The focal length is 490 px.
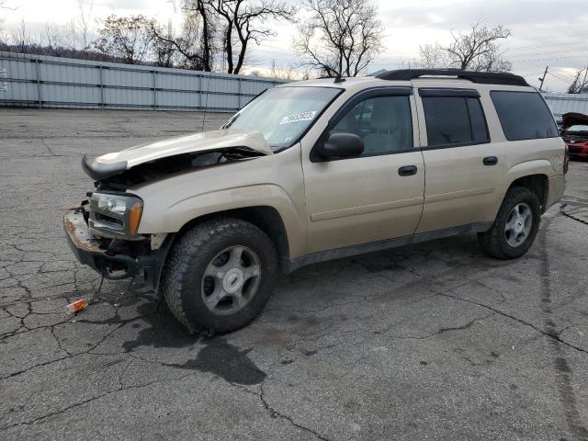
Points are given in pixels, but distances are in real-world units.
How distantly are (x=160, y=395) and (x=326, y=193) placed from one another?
1.88 meters

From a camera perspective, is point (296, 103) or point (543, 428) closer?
point (543, 428)

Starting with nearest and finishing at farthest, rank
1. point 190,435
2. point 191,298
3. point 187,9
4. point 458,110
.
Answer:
point 190,435 < point 191,298 < point 458,110 < point 187,9

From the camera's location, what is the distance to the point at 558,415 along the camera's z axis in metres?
2.75

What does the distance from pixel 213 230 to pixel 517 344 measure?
2.36 metres

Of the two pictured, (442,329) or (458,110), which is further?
(458,110)

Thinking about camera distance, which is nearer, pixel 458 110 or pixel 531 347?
pixel 531 347

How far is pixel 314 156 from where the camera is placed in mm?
3756

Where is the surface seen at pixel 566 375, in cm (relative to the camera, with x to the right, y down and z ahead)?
(178, 101, 317)

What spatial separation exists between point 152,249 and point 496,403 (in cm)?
233

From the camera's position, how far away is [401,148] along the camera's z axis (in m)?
4.28

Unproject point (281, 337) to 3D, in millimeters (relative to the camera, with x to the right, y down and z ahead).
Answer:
(-90, 852, 3535)

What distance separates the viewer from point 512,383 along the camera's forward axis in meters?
3.05

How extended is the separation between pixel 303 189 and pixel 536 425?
6.94ft

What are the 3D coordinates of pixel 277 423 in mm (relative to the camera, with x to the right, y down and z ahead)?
(-86, 1087, 2607)

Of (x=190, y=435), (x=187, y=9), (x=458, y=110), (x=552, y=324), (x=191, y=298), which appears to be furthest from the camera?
(x=187, y=9)

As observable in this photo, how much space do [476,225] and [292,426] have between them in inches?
128

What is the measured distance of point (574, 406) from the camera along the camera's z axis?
2840mm

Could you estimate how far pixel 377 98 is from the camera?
4207mm

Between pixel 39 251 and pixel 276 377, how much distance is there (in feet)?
10.8

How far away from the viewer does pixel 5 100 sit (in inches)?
860

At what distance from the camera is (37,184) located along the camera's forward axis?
816 centimetres

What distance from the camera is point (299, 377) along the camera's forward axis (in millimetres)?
3037
